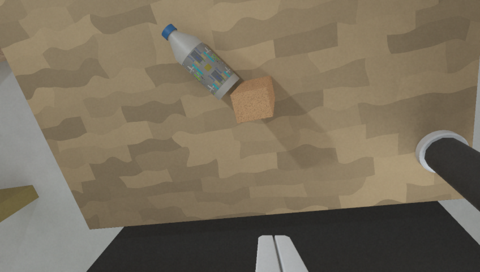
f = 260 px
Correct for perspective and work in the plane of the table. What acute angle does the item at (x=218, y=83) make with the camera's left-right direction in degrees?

43

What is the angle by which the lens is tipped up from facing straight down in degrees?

22

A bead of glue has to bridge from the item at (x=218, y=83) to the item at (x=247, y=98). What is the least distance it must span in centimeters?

0.9

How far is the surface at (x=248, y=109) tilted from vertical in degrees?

90

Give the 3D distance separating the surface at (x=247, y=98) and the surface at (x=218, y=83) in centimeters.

10.7

